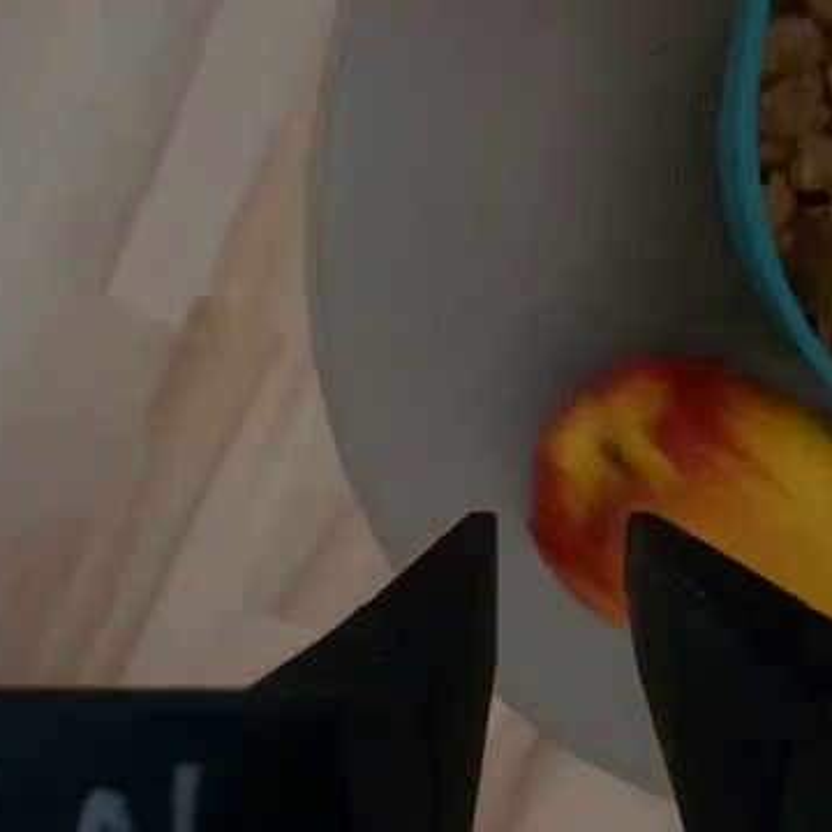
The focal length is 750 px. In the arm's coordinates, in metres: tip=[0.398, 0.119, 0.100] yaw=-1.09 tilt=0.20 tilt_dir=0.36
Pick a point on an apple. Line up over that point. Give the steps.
Apple: pixel (678, 447)
Going straight down, the gripper lands at: (547, 468)
Gap right in the image: about 0.027 m
Gap up in the image: about 0.008 m
Image right, in the arm's axes = (cos(yaw), sin(yaw)) = (cos(-1.09), sin(-1.09)) = (0.462, -0.887)
Image up, in the arm's axes = (-sin(yaw), cos(yaw)) = (0.887, 0.462)
Move = gap right * image right + gap up * image up = 0.027 * (0.462, -0.887) + 0.008 * (0.887, 0.462) = (0.020, -0.020) m
Target = tip + move = (0.398, 0.119) + (0.020, -0.020) = (0.418, 0.099) m
Distance to move = sqrt(0.020^2 + (-0.020)^2) = 0.028 m
Lined up already (within 0.02 m)? 0.028 >= 0.02, so no
